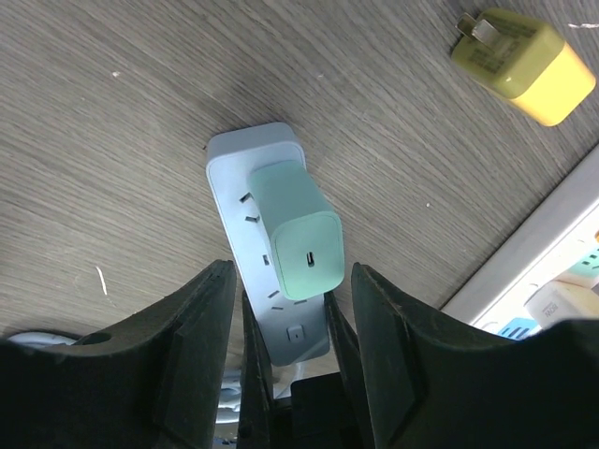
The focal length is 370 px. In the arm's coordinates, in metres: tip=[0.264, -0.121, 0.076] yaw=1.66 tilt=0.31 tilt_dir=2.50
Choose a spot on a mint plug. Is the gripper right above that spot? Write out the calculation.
Mint plug: at (298, 234)
Going straight down, the gripper lands at: (292, 271)
Gap right in the picture: about 0.003 m
Gap up in the picture: about 0.019 m
Picture right, in the arm's axes = (cos(yaw), sin(yaw)) = (cos(1.66), sin(1.66)) = (-0.089, 0.996)
Picture up, in the arm's axes = (-sin(yaw), cos(yaw)) = (-0.996, -0.089)
Move = gap right * picture right + gap up * picture up = 0.003 * (-0.089, 0.996) + 0.019 * (-0.996, -0.089) = (-0.019, 0.001) m
Goal = tip + move = (0.264, -0.121) + (-0.019, 0.001) = (0.245, -0.120) m
Distance to move = sqrt((-0.019)^2 + 0.001^2) = 0.019 m
Lined up (within 0.02 m)? 0.019 < 0.02, so yes
